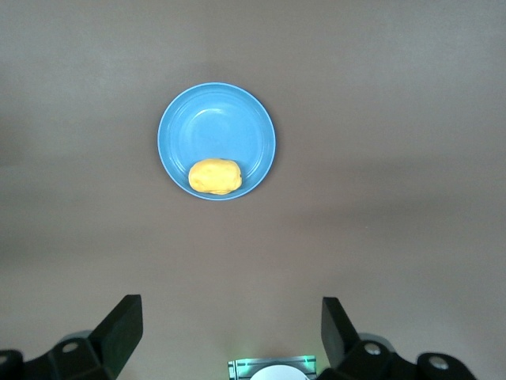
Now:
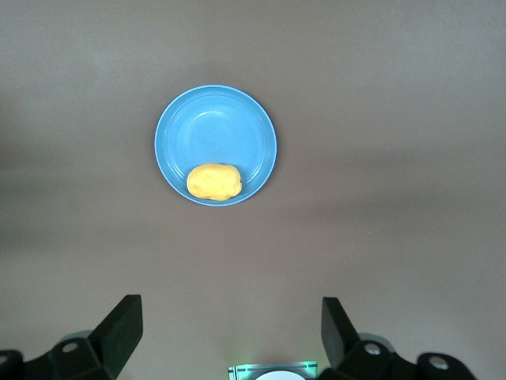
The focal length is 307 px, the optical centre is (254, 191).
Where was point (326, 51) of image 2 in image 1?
[323, 51]
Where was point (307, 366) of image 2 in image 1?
[305, 360]
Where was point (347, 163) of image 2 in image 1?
[344, 159]
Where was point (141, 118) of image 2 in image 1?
[145, 115]
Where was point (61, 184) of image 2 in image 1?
[66, 179]
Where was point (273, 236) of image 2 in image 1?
[272, 230]
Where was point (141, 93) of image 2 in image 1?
[145, 91]
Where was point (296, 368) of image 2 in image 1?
[295, 362]
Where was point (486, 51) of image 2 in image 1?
[477, 51]
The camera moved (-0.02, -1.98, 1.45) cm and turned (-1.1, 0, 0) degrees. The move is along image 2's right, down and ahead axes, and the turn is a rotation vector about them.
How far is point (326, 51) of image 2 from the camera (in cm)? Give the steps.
Match in image 1: (323, 51)
Lens distortion: small
Without the rotation = (323, 51) rotated by (1.1, 0, 0) degrees = (324, 44)
Shift in y = 44 - 51 = -7 px, too small to triangulate
Estimated depth: about 48.0 cm
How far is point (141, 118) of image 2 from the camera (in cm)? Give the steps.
Match in image 1: (145, 115)
Lens distortion: small
Without the rotation = (145, 115) rotated by (1.1, 0, 0) degrees = (144, 109)
Shift in y = 109 - 118 = -9 px, too small to triangulate
Estimated depth: about 50.6 cm
